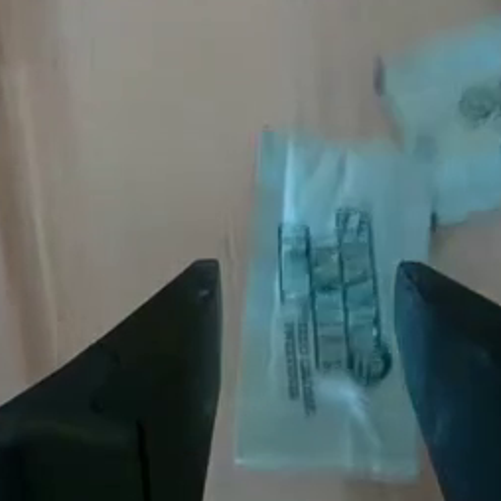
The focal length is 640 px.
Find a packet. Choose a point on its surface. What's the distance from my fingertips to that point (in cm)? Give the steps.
Where the fingertips would meet: at (311, 289), depth ≈ 11.0 cm
Packet: at (328, 419), depth ≈ 11.9 cm
Forward = object depth - fingertip depth = 11.9 - 11.0 = 0.9 cm
Right of the fingertips ≈ 0.4 cm
Down from the fingertips ≈ 2.6 cm
Distance = √(forward² + right² + down²) = √(0.9² + 0.4² + 2.6²) = 2.8 cm
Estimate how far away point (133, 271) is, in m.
0.123
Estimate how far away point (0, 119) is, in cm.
12.7
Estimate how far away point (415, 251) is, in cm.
12.2
